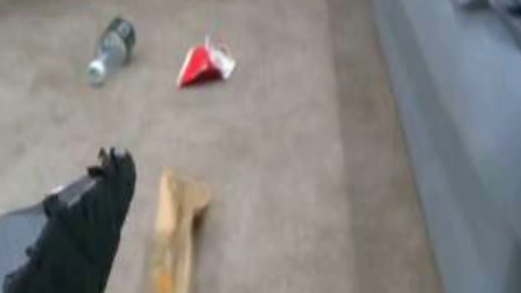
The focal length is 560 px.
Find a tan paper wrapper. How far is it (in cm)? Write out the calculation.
Location: (174, 261)
Edge pixels: (151, 246), (197, 252)
Size in pixels = √((197 - 151)² + (252 - 246)²) = 46 px
Actual size ≈ 5.6 cm
Depth = focal length × actual size / size in pixels = 560 × 5.6 / 46 = 68.2 cm
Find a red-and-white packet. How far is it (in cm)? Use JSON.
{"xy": [204, 64], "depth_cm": 115.6}
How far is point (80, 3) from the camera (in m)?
1.48
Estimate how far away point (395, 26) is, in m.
1.05
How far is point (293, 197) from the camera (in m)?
0.86
